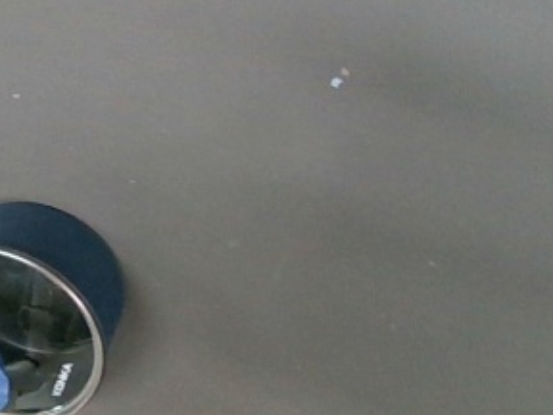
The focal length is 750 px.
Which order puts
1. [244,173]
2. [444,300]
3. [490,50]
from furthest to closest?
[444,300] > [244,173] > [490,50]

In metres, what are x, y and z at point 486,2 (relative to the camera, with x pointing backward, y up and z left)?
(-0.501, 0.134, -0.135)

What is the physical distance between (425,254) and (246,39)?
0.214 m

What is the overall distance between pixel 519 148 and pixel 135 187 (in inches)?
11.15

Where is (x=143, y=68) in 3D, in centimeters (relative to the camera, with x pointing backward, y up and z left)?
(-53.3, 10.1, 9.8)

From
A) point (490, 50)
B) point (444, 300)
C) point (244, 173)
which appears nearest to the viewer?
point (490, 50)

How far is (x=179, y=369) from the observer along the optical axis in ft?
2.143

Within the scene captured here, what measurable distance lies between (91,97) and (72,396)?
0.234m

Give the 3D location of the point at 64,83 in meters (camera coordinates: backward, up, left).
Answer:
(-0.541, 0.093, 0.159)

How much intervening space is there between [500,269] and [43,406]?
0.373 meters

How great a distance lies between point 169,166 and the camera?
0.567 m

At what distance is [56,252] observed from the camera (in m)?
0.546

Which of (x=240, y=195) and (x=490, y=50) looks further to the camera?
(x=240, y=195)

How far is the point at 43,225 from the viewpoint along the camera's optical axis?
566 mm

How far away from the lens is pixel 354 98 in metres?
0.535

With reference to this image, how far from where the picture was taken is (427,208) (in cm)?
56.9

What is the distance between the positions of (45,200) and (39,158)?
0.037 metres

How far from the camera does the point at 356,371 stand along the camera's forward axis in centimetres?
64.1

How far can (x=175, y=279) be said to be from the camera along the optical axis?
61.2 centimetres

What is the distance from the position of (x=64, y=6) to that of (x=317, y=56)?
183 millimetres

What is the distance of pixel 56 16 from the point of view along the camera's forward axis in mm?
519

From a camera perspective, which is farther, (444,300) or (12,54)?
(444,300)

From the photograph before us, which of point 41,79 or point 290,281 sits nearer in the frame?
point 41,79
